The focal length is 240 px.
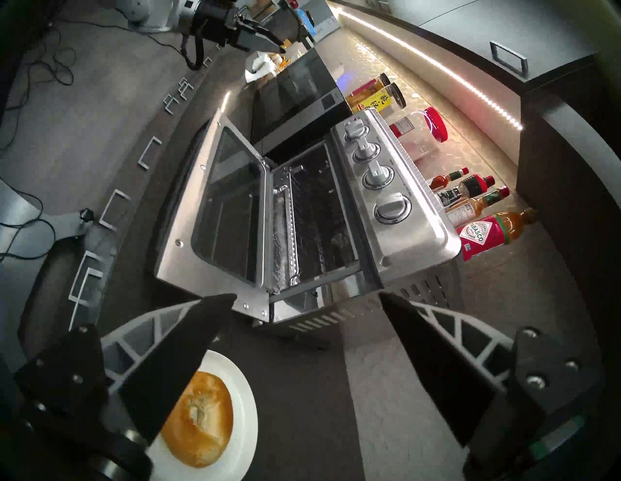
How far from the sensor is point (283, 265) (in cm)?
42.3

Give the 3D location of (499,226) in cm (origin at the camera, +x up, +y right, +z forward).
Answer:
(1.6, 36.1, 40.1)

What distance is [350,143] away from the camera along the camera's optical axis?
0.44 m

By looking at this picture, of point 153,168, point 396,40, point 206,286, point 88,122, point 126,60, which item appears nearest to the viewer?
point 206,286

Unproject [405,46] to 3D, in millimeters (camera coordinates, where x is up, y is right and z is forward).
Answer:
(795, 416, 872)

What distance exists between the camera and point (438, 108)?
847mm

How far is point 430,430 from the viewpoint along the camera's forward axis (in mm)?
445

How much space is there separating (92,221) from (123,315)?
882 millimetres

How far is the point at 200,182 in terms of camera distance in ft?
1.11

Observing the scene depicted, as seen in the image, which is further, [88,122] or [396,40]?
[88,122]

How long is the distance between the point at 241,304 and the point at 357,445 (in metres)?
0.52

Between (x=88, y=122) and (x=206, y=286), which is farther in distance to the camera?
(x=88, y=122)

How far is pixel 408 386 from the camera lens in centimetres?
52.2

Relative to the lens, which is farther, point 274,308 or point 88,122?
point 88,122

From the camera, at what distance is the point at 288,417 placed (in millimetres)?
374

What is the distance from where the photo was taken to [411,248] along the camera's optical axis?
283 mm

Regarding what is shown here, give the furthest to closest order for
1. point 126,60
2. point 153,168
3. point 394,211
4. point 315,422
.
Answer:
1. point 126,60
2. point 315,422
3. point 153,168
4. point 394,211

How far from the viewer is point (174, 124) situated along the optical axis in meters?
0.46

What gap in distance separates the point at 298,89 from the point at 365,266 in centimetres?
61.7

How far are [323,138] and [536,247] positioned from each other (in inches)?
22.97

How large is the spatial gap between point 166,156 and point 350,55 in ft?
5.43

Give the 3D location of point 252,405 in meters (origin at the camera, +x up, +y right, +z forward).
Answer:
(-0.243, -0.077, 0.307)

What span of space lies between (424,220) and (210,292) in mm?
280
